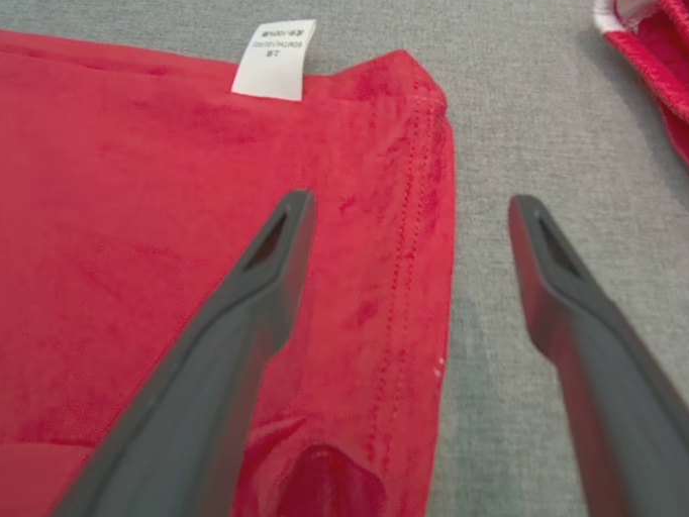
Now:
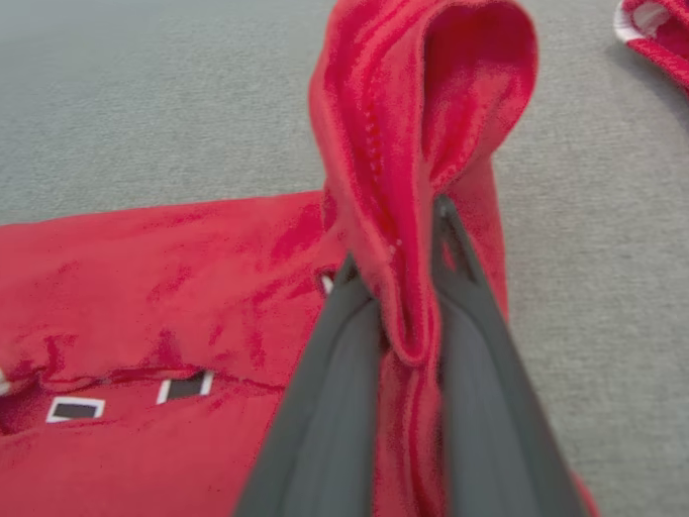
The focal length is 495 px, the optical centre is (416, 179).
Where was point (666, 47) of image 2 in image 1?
[647, 48]
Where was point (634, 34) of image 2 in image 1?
[615, 25]
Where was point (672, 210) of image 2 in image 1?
[625, 255]
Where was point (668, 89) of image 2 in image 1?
[640, 98]
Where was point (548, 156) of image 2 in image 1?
[492, 162]
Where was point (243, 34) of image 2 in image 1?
out of view
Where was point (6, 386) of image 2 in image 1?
out of view
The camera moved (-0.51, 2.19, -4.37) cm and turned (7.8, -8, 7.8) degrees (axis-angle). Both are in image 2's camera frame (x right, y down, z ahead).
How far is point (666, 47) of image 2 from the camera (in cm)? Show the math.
Match in image 1: (647, 48)
Lens distortion: small
Corrected for the turn = (647, 48) rotated by (-7.8, 8, -7.8) degrees = (711, 75)
Shift in x = 711 - 666 = 45 px
Pixels from centre = 711 - 416 = 295 px
Depth = (focal length * move right - pixels from centre * move ahead) / shift = (495 * (-0.51) - 295 * (-4.37)) / 45 = (-252.45 - (-1289.15)) / 45 = 1036.7 / 45 = 23.0 cm
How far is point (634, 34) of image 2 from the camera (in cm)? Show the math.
Match in image 1: (615, 25)
Lens distortion: small
Corrected for the turn = (615, 25) rotated by (-7.8, 8, -7.8) degrees = (672, 58)
Shift in x = 672 - 634 = 38 px
Pixels from centre = 672 - 416 = 256 px
Depth = (focal length * move right - pixels from centre * move ahead) / shift = (495 * (-0.51) - 256 * (-4.37)) / 38 = (-252.45 - (-1118.72)) / 38 = 866.27 / 38 = 22.8 cm
